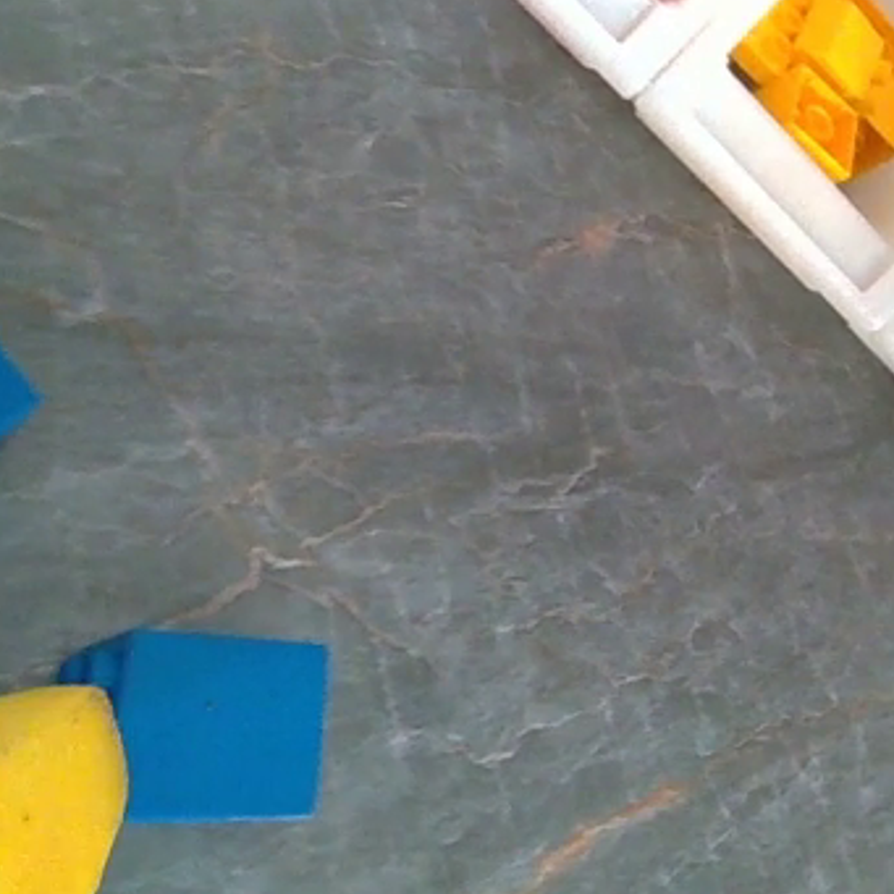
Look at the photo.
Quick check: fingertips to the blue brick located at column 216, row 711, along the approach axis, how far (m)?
0.069
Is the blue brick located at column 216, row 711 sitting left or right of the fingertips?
left
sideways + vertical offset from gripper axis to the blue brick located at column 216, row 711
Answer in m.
left: 0.073; down: 0.068
